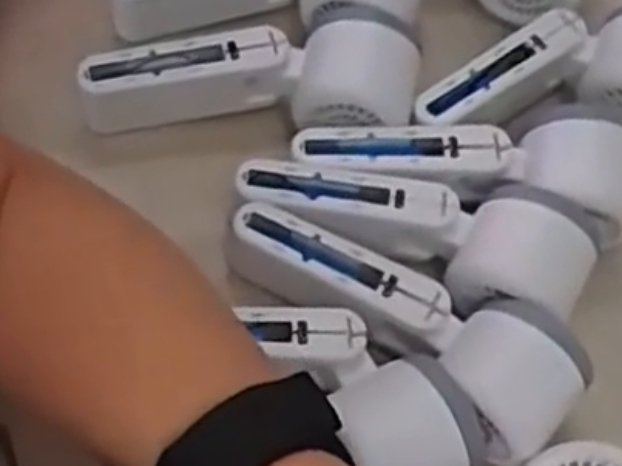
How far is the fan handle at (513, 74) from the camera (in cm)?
52.3
